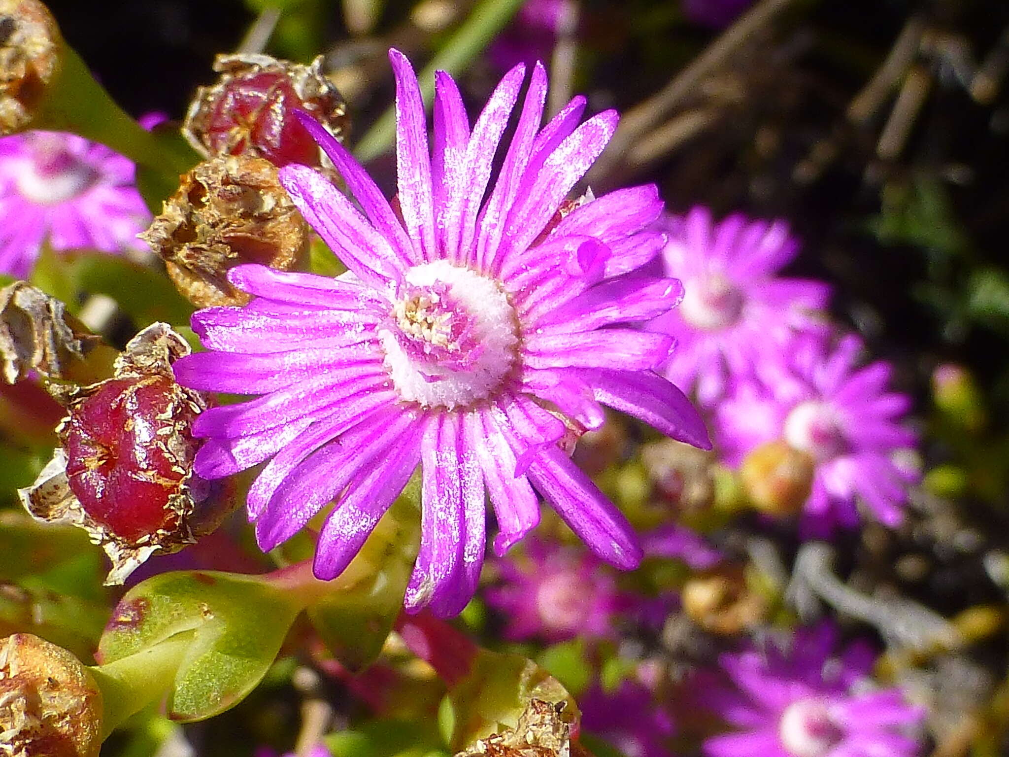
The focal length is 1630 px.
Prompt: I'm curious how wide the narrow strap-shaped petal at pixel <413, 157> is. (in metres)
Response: 0.002 m

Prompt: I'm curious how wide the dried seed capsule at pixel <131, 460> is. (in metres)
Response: 0.010 m

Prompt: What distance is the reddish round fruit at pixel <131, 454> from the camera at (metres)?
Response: 0.086 m

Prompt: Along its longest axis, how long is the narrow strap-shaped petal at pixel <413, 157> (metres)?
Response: 0.012 m

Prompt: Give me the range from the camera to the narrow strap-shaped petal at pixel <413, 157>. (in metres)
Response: 0.090 m

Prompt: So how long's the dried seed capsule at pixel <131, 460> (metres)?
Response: 0.014 m

